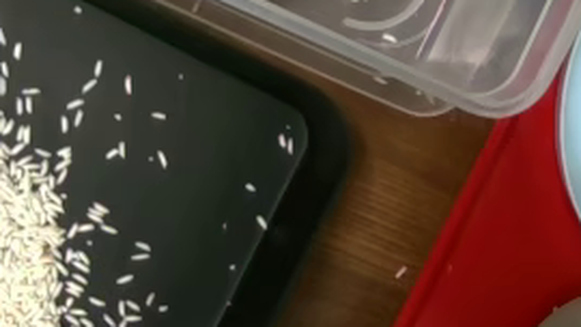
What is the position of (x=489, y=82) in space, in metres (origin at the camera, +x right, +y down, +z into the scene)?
(0.062, -0.025, 0.209)

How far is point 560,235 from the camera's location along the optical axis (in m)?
0.321

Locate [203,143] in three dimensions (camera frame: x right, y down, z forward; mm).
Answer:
(-34, -8, 294)

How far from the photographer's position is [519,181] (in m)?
0.314

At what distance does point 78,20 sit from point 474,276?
0.200 m

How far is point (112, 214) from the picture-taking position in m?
0.293

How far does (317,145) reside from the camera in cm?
30.0

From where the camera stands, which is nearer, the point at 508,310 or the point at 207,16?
the point at 207,16

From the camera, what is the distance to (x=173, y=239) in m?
0.299

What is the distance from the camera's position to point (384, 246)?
313 mm

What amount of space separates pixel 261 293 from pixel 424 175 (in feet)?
0.289

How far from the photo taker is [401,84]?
30.1 centimetres

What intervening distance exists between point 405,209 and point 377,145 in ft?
0.107

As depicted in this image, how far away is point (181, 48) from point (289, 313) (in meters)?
0.121

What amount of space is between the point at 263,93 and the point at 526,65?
0.396ft

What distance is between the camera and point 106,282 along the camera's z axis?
0.297m

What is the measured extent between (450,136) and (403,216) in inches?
1.65

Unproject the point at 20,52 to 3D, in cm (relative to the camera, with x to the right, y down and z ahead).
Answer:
(-9.8, -4.1, 27.9)

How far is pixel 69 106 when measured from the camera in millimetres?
285

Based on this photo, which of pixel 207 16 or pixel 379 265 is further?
pixel 379 265

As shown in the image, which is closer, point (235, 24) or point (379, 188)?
point (235, 24)
